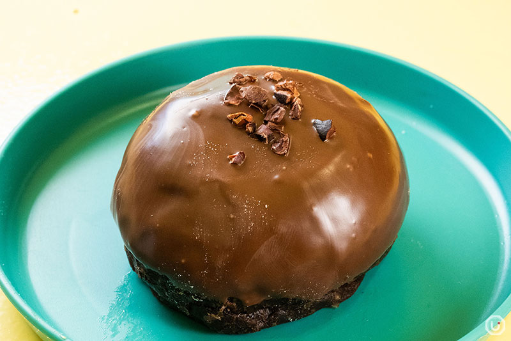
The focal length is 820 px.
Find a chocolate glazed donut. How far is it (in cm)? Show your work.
Position in the image: (260, 196)
Opposite edges: (122, 235), (400, 158)
Size in the image = √((400 - 122)² + (235 - 158)²) = 288 px
True size ≈ 8.2 cm
Distance from the camera = focal length × true size / size in the image = 820 × 8.2 / 288 = 23.3 cm
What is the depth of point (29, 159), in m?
0.301
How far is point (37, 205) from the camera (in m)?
0.288
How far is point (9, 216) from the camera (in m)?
0.280
